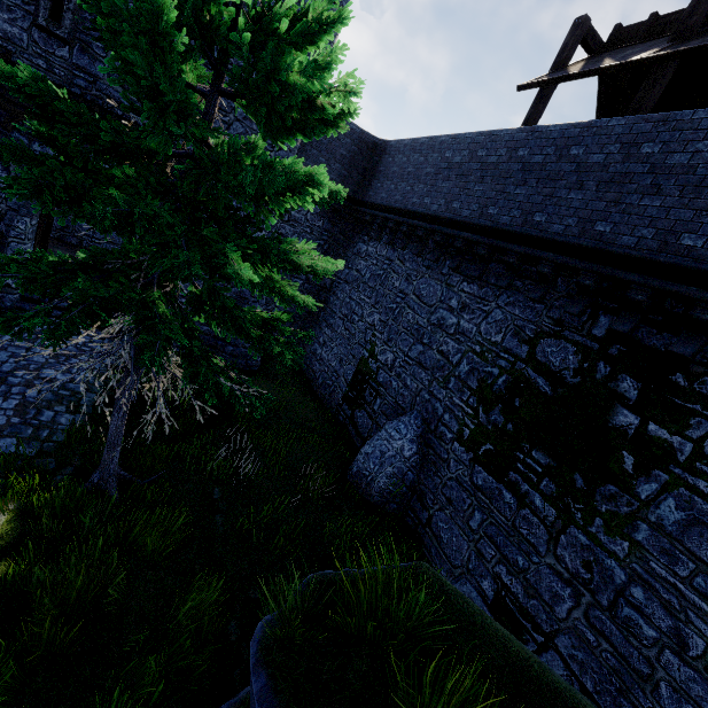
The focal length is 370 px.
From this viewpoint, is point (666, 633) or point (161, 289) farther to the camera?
point (666, 633)

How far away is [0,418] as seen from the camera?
7.04 metres

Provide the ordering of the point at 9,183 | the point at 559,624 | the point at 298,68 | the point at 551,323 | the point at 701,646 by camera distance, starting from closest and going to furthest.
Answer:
1. the point at 9,183
2. the point at 298,68
3. the point at 701,646
4. the point at 559,624
5. the point at 551,323

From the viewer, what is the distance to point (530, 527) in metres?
7.44

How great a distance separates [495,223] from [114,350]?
29.0ft

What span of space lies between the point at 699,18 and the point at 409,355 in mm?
9580

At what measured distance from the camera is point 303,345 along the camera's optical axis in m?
18.4

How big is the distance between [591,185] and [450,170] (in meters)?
4.84

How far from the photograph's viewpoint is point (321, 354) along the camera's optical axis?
55.0 feet

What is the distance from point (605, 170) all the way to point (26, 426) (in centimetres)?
1250

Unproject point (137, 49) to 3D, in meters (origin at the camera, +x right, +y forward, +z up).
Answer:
(-1.92, 3.27, 2.70)

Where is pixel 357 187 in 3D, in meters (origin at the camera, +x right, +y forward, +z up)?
(0.16, 16.06, 7.24)

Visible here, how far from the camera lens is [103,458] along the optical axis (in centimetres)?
632

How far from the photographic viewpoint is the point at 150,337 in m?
4.02

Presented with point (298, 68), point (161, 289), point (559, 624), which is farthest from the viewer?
point (559, 624)

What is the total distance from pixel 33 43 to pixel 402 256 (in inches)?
446

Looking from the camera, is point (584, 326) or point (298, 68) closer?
point (298, 68)

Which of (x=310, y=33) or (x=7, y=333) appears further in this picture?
(x=310, y=33)

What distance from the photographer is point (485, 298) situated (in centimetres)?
974

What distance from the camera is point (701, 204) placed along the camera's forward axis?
5950 mm

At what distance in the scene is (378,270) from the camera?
570 inches

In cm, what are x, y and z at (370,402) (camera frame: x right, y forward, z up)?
(57, 1290, -170)

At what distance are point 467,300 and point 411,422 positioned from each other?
3.81 meters
